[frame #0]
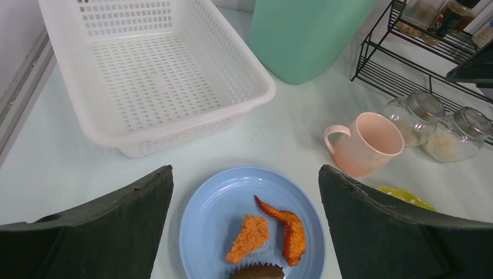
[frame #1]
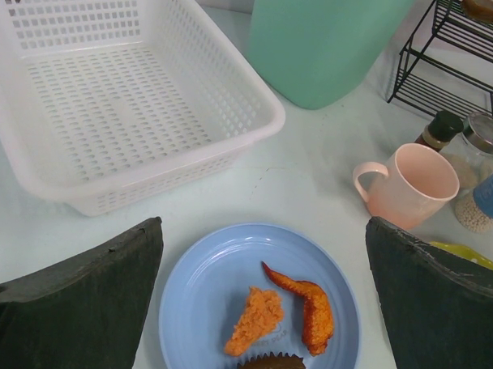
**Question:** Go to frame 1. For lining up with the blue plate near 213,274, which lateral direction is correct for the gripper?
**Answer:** Left.

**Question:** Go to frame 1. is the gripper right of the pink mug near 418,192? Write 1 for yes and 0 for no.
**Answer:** 0

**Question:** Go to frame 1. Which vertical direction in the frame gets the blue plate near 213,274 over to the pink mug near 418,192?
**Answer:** Up.

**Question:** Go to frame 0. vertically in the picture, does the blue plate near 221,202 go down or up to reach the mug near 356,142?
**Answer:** Up.

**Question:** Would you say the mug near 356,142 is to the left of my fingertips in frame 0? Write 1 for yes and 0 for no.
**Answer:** 0

